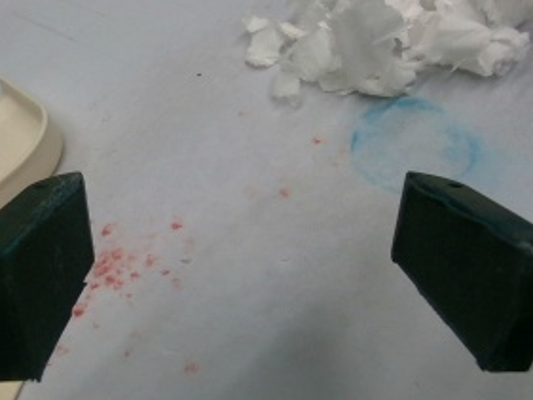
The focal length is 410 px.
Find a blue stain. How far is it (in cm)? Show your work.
Location: (410, 137)
Edges: (351, 153), (468, 131)
Apparent size = √((468 − 351)² + (153 − 131)²) = 119 px
Real size ≈ 4.4 cm
Distance from the camera = focal length × real size ÷ apparent size = 410 × 4.4 ÷ 119 = 15.2 cm
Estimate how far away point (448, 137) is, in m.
0.16
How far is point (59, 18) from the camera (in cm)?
30.9
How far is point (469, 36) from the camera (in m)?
0.17
